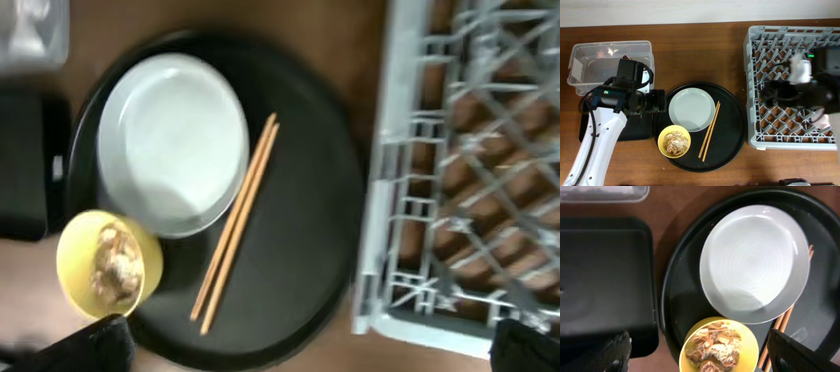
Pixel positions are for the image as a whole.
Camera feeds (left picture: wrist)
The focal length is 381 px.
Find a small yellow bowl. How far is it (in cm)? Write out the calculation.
Position in the image: (71, 263)
Edges: (68, 299), (140, 227)
Span in pixels = √((140 - 68)² + (299 - 227)²) = 102 px
Physical span ≈ 11.7 cm
Depth = focal length × physical span / span in pixels = 381 × 11.7 / 102 = 43.7 cm
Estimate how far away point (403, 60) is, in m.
0.244
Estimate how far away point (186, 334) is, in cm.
43.2
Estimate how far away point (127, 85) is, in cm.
41.6
